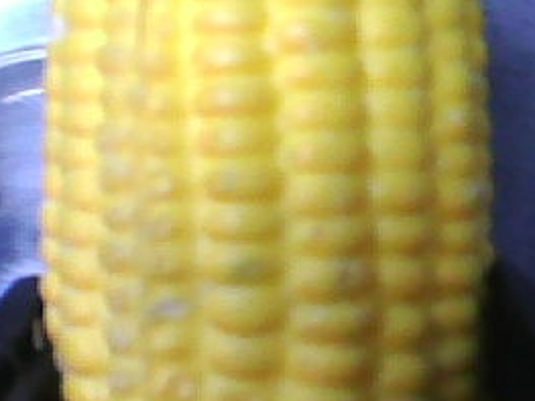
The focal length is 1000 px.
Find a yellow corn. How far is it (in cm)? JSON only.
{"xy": [267, 149], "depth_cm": 7.7}
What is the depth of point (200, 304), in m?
0.077
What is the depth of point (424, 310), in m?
0.082
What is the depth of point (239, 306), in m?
0.076
